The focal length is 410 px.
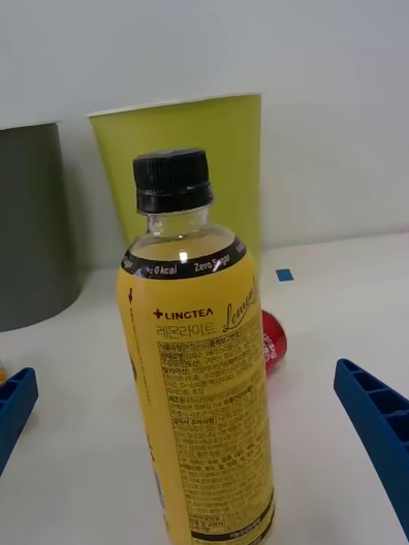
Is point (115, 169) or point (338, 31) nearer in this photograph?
point (115, 169)

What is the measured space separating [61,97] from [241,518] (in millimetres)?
519

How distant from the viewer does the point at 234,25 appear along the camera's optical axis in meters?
0.501

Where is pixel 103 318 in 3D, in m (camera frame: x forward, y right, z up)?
(0.487, -0.122, -0.055)

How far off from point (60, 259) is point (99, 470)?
11.35 inches

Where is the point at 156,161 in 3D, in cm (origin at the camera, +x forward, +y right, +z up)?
(15.1, -1.8, 4.2)

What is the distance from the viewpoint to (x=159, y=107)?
37.5cm

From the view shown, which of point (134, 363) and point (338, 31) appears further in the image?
point (338, 31)

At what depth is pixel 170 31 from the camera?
19.60 inches

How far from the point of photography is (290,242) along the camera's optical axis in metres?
0.632

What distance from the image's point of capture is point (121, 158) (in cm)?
41.8

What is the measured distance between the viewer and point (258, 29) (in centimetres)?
50.5

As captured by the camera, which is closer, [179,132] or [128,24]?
[179,132]

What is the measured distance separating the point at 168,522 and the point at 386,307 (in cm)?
32.4

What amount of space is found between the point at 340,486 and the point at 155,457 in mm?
126

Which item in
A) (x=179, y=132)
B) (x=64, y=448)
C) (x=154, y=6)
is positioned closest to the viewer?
(x=64, y=448)

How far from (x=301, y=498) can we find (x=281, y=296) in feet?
0.870

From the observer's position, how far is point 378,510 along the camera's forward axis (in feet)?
0.781

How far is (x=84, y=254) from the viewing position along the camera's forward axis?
618mm

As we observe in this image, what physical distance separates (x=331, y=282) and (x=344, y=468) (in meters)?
0.278

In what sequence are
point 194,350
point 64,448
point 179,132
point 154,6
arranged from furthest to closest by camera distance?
point 154,6 → point 179,132 → point 64,448 → point 194,350

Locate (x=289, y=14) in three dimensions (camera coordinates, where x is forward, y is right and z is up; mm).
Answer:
(501, 108, 326)

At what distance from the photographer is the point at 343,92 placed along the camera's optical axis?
0.544 metres
